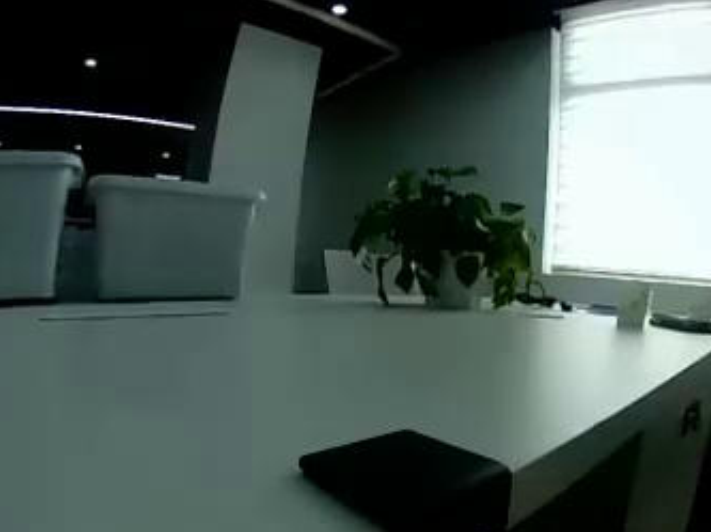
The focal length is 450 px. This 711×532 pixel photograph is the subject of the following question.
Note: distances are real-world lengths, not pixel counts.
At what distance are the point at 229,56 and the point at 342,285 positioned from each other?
2.673m

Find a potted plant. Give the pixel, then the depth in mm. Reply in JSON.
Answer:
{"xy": [447, 231], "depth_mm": 959}

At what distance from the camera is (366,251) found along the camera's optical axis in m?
1.088

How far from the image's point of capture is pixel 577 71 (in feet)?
8.291

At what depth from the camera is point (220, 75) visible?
3444 mm

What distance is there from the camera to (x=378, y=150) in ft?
13.191

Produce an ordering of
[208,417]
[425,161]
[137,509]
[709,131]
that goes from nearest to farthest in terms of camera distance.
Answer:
1. [137,509]
2. [208,417]
3. [709,131]
4. [425,161]

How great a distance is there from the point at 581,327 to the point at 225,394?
1.933ft

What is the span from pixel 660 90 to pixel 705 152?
49.4cm

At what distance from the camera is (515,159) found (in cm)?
285.0

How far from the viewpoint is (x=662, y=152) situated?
2021 millimetres

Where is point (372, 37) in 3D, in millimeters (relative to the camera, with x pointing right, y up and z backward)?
(39, 1990, -3561)

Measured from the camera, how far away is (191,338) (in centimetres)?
44.5

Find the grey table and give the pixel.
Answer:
[95, 449]

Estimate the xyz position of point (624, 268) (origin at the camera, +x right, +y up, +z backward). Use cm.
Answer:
(149.2, 1.7, -218.4)

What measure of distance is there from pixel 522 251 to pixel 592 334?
39.9 cm

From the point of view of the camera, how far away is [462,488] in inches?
4.45

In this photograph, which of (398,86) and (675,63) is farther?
(398,86)

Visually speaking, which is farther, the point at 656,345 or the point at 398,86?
the point at 398,86
